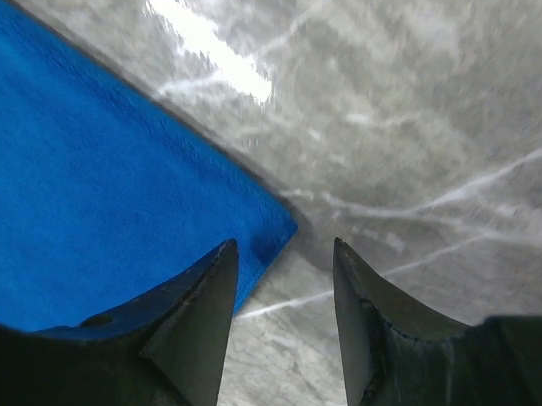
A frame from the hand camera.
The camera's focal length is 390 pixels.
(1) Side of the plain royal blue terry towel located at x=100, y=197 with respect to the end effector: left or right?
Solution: Left
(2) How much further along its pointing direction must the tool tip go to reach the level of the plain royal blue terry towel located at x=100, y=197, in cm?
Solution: 3.3 centimetres
